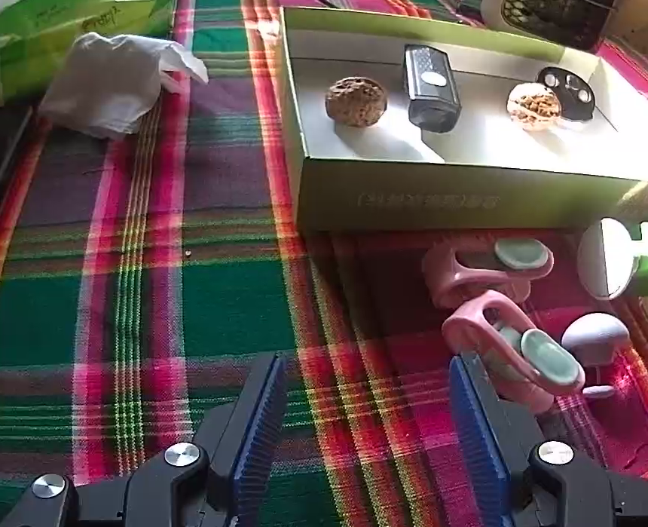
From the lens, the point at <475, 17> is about 36.5 centimeters away.
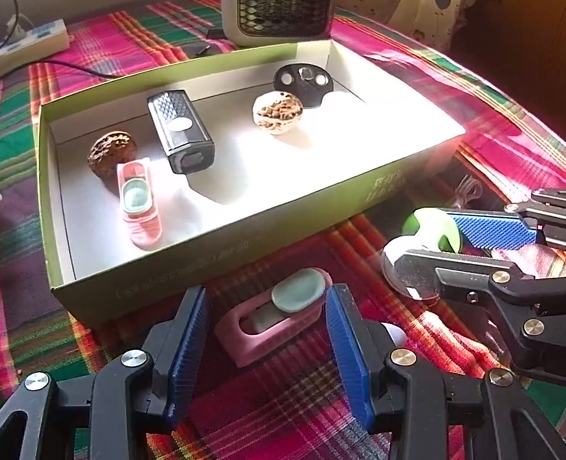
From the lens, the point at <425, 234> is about 14.9 centimeters away.
